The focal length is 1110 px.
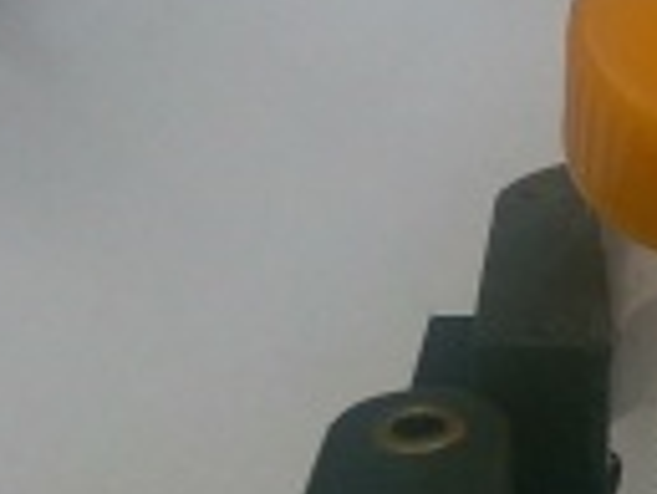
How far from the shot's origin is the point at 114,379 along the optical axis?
0.844 feet

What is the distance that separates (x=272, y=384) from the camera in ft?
0.821

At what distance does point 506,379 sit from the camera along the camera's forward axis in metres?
0.072

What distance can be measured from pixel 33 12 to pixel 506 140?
0.139m

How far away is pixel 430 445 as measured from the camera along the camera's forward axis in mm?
70

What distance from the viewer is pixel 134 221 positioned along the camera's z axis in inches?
11.17

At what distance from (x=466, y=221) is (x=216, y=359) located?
6.6 cm

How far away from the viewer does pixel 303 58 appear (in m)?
0.311

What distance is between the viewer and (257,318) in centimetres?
26.1

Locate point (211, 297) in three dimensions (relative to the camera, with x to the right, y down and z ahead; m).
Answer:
(-0.025, 0.012, 0.267)

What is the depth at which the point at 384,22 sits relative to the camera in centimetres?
31.5

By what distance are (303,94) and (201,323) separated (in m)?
0.073

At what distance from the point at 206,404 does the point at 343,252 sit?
4.8 cm

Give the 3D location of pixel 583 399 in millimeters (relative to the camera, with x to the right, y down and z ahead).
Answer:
(17, 10, 71)

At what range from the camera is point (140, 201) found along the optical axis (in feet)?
0.942

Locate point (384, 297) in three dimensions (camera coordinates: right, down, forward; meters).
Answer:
(0.014, 0.012, 0.259)
